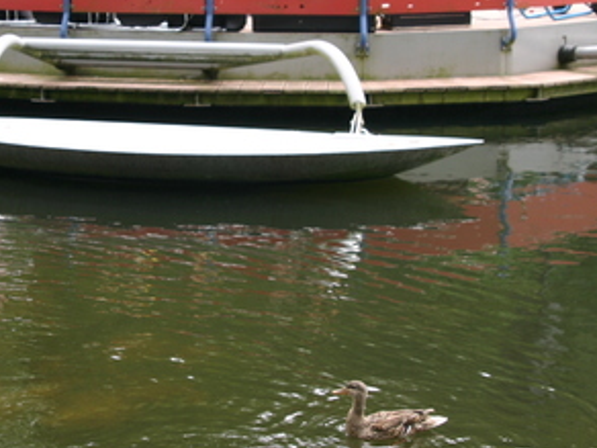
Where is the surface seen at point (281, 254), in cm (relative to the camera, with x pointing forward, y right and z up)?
(887, -10, -17)

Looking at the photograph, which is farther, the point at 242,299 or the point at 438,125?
the point at 438,125

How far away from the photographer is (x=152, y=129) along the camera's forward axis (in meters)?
10.7

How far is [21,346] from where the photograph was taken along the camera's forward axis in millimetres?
7239

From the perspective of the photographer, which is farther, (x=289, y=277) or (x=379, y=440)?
(x=289, y=277)

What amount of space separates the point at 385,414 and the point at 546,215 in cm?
384

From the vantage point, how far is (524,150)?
1173 centimetres

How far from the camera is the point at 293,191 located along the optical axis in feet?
33.9

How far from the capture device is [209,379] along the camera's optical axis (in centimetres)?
686

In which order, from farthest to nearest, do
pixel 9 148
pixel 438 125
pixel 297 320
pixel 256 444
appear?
1. pixel 438 125
2. pixel 9 148
3. pixel 297 320
4. pixel 256 444

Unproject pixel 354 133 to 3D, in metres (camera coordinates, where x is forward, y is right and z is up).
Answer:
(10.28, 0.37, 0.59)

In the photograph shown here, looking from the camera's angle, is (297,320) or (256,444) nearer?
(256,444)

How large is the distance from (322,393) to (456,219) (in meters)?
3.22

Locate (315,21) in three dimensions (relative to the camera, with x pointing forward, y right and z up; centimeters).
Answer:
(1253, 14, 162)

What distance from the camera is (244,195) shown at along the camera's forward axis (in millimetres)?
10238

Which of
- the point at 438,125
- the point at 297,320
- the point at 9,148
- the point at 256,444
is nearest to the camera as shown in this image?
the point at 256,444

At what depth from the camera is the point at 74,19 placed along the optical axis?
518 inches

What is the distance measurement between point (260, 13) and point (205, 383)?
19.7 feet

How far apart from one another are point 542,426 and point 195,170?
4134 mm

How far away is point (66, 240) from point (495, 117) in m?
4.78

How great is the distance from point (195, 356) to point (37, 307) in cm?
110

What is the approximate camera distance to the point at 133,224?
9536 millimetres

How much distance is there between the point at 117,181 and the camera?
10.5 meters
